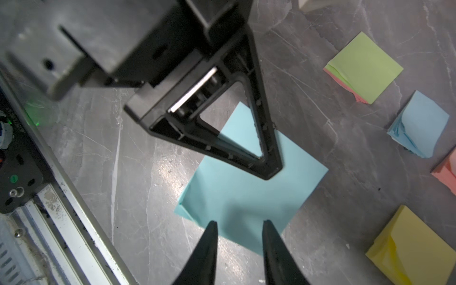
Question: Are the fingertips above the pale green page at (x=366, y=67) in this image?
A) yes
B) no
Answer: B) no

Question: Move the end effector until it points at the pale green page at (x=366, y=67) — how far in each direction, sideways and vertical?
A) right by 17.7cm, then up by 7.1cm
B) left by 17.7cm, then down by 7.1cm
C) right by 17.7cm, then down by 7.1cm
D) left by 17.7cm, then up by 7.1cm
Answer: A) right by 17.7cm, then up by 7.1cm

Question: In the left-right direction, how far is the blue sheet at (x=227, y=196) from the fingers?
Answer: left by 0.6cm

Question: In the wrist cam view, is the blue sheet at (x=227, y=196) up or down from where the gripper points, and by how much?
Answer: up by 0.5cm

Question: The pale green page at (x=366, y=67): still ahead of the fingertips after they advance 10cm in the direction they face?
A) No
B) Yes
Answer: B) Yes

